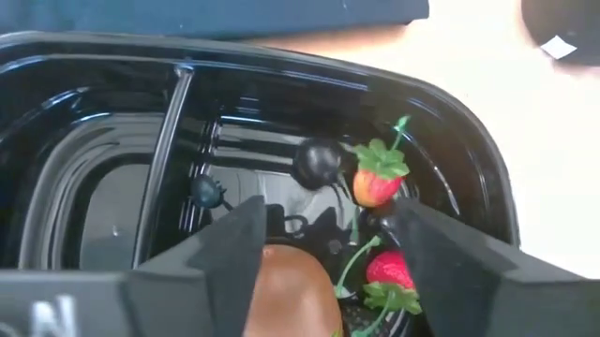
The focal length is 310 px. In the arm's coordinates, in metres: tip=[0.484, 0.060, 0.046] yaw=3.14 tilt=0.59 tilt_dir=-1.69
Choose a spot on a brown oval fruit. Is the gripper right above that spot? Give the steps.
Brown oval fruit: pixel (292, 295)
Where the gripper would land: (313, 225)
Error right in the picture ~ -0.013 m
Error up in the picture ~ -0.026 m
Picture right, in the arm's axes = (cos(yaw), sin(yaw)) = (cos(3.14), sin(3.14)) = (-1.000, 0.002)
Picture up, in the arm's axes = (-sin(yaw), cos(yaw)) = (-0.002, -1.000)
Move = error right * picture right + error up * picture up = -0.013 * (-1.000, 0.002) + (-0.026) * (-0.002, -1.000) = (0.013, 0.026) m
Goal = tip + move = (0.484, 0.060) + (0.013, 0.026) = (0.497, 0.086) m
Length of the move = sqrt(0.013**2 + 0.026**2) = 0.029 m
Lined up (within 0.02 m)? 0.029 >= 0.02, so no
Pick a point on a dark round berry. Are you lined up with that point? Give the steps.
Dark round berry: pixel (318, 162)
Where the gripper would land: (313, 225)
Error right in the picture ~ 0.000 m
Error up in the picture ~ 0.027 m
Picture right, in the arm's axes = (cos(yaw), sin(yaw)) = (cos(3.14), sin(3.14)) = (-1.000, 0.002)
Picture up, in the arm's axes = (-sin(yaw), cos(yaw)) = (-0.002, -1.000)
Move = error right * picture right + error up * picture up = 0.000 * (-1.000, 0.002) + 0.027 * (-0.002, -1.000) = (0.000, -0.027) m
Goal = tip + move = (0.484, 0.060) + (0.000, -0.027) = (0.484, 0.033) m
Length of the move = sqrt(0.000**2 + (-0.027)**2) = 0.027 m
Lined up (within 0.02 m)? 0.027 >= 0.02, so no
